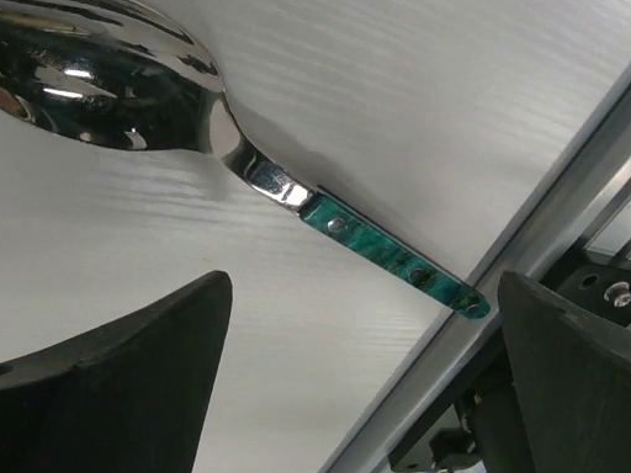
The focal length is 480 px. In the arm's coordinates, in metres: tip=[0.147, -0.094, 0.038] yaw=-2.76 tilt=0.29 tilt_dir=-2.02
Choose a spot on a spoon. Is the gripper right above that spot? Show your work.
Spoon: at (89, 65)
Where the gripper would land: (350, 234)
Offset right in the image ≈ -0.059 m
Offset up in the image ≈ 0.067 m
Image right, in the arm's axes = (cos(yaw), sin(yaw)) = (cos(-2.76), sin(-2.76)) = (-0.928, -0.372)
Image up, in the arm's axes = (-sin(yaw), cos(yaw)) = (0.372, -0.928)
Move = offset right × image right + offset up × image up = -0.059 × (-0.928, -0.372) + 0.067 × (0.372, -0.928) = (0.080, -0.040) m
Goal = tip + move = (0.147, -0.094) + (0.080, -0.040) = (0.227, -0.134) m
Distance to move = √(0.080² + (-0.040)²) = 0.089 m
Lined up (within 0.02 m)? 0.089 ≥ 0.02, so no
